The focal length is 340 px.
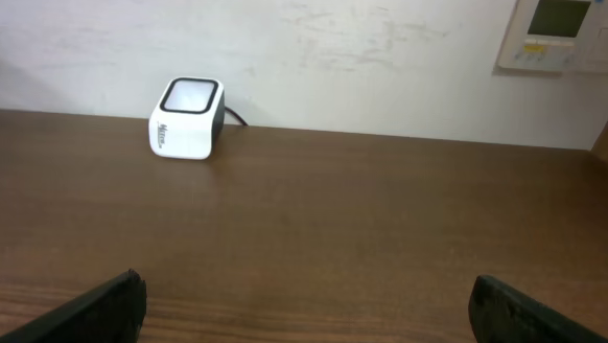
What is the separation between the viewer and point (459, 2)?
0.529 metres

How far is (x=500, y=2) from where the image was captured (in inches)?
20.80

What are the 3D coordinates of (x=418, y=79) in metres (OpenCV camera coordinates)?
(0.201, -0.161, 0.591)

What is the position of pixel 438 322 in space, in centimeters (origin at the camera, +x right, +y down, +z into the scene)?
(11.5, 12.9, 28.8)

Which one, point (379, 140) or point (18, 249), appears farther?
point (379, 140)

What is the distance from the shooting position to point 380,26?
547mm

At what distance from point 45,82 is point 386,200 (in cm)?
61.5

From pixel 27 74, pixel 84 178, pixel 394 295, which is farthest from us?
pixel 27 74

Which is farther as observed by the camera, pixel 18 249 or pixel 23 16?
pixel 23 16

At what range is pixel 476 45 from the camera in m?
0.561

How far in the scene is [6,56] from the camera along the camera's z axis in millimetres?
573

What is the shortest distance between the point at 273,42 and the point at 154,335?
0.458 m

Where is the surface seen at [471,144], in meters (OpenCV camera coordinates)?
(0.315, -0.050, 0.631)

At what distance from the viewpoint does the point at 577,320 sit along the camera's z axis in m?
0.300

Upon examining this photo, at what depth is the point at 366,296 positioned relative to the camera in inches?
12.09

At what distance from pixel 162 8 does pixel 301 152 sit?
31.9cm

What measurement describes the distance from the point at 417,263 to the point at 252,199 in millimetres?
206

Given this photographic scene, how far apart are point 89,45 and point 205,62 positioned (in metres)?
0.193

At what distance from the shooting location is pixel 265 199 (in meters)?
0.428

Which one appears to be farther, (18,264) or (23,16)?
(23,16)

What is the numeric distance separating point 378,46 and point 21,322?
0.561 m

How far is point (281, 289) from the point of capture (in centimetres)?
30.8

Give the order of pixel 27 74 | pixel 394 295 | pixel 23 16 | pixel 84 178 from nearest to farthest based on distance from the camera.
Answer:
1. pixel 394 295
2. pixel 84 178
3. pixel 23 16
4. pixel 27 74
